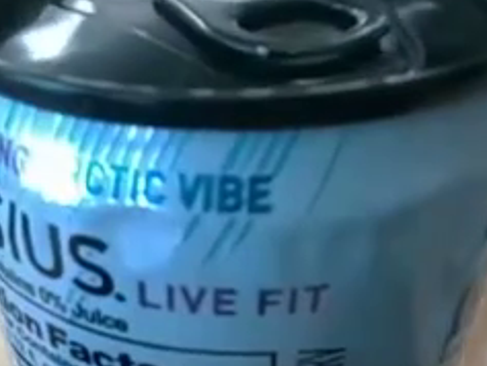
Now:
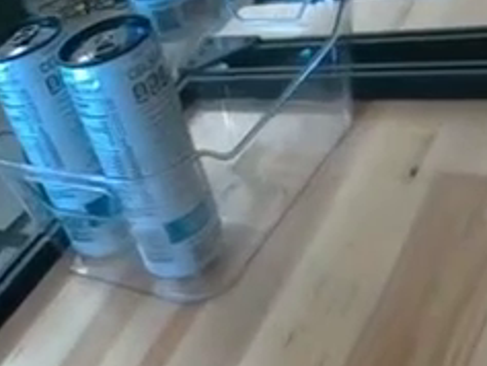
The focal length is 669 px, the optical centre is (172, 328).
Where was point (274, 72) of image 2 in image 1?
hidden
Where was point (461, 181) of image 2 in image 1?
hidden
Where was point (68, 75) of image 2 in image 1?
out of view
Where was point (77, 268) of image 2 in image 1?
hidden
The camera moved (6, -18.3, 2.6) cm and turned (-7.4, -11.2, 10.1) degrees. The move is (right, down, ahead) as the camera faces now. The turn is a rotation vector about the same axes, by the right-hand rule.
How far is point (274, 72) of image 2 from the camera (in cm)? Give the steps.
Same point in image 1: hidden, so can't triangulate
Depth by eye: about 57.6 cm
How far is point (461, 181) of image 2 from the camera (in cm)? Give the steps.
Same point in image 1: hidden, so can't triangulate
Depth by eye: about 43.3 cm
